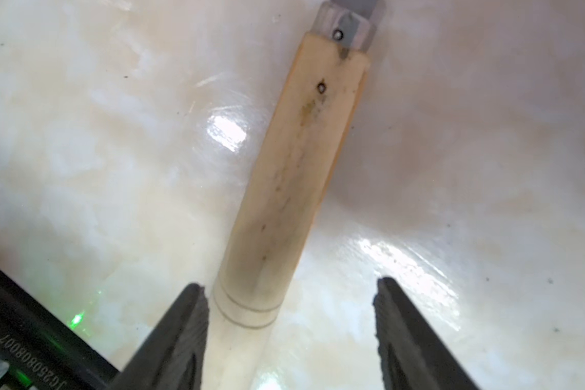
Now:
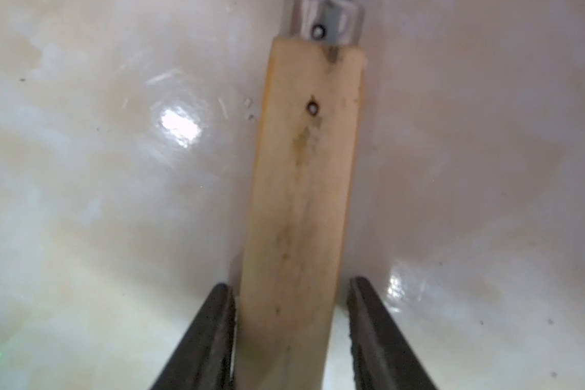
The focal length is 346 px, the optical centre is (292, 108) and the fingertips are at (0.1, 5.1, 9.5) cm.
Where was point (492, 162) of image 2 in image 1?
[489, 139]
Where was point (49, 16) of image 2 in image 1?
[145, 29]
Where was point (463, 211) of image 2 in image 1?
[466, 180]
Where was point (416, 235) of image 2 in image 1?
[427, 199]
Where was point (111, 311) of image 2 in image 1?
[183, 257]
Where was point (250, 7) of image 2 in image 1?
[290, 18]
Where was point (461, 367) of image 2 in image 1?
[470, 319]
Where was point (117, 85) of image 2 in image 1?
[192, 80]
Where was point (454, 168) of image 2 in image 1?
[456, 144]
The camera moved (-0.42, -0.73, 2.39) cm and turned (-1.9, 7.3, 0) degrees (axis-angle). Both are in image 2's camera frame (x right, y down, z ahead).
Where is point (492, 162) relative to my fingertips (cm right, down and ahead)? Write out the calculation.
In image 1: (489, 139)
Lens distortion: small
Corrected for the turn = (489, 139) rotated by (1.9, -7.3, 0) degrees = (434, 126)
Parallax in x = 434 - 492 = -58 px
Pixels from centre = 434 - 292 = 142 px
Depth = (focal length * move right - pixels from centre * move ahead) / parallax = (346 * (-0.42) - 142 * 2.39) / (-58) = (-145.32 - 339.38) / (-58) = -484.7 / (-58) = 8.4 cm
Right of the camera = (x - centre x) * depth / focal length = (492 - 292) * 8.4 / 346 = 4.9 cm
Down from the camera = (y - centre y) * depth / focal length = (162 - 108) * 8.4 / 346 = 1.3 cm
Offset = (right, down, depth) - fingertips = (4.9, 1.3, 8.4) - (0.1, 5.1, 9.5) = (4.8, -3.8, -1.1) cm
Would the fingertips close on that exact spot? no
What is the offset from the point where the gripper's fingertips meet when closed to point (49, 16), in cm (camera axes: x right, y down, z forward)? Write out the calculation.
In image 1: (145, 29)
Lens distortion: small
Corrected for the turn = (145, 29) rotated by (1.9, -7.3, 0) degrees = (88, 11)
Parallax in x = 88 - 49 = 39 px
Pixels from centre = 88 - 292 = -204 px
Depth = (focal length * move right - pixels from centre * move ahead) / parallax = (346 * (-0.42) - (-204) * 2.39) / 39 = (-145.32 - (-487.56)) / 39 = 342.24 / 39 = 8.8 cm
Right of the camera = (x - centre x) * depth / focal length = (49 - 292) * 8.8 / 346 = -6.2 cm
Down from the camera = (y - centre y) * depth / focal length = (16 - 108) * 8.8 / 346 = -2.3 cm
Offset = (right, down, depth) - fingertips = (-6.2, -2.3, 8.8) - (0.1, 5.1, 9.5) = (-6.3, -7.4, -0.7) cm
Would the fingertips close on that exact spot? no
